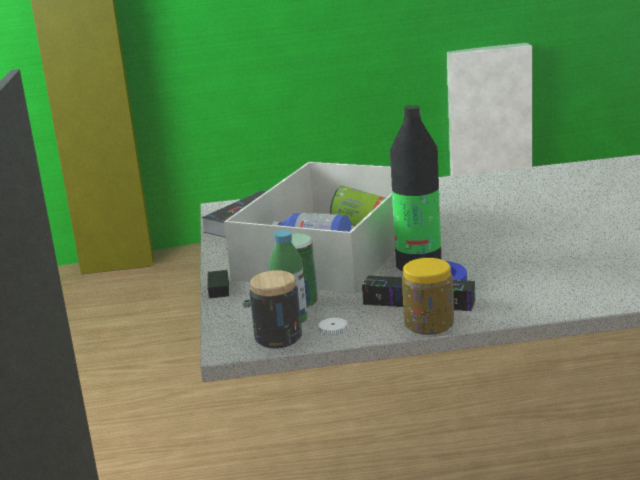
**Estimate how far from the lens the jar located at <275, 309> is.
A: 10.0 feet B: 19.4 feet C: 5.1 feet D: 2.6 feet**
C

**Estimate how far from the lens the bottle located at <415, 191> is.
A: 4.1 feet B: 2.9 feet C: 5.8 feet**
C

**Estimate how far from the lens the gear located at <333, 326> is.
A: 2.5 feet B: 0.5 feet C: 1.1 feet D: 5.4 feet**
D

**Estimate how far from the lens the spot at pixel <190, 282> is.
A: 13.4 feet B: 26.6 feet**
A

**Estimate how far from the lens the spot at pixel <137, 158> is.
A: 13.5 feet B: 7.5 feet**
A

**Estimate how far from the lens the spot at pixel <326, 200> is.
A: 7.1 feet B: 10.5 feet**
A

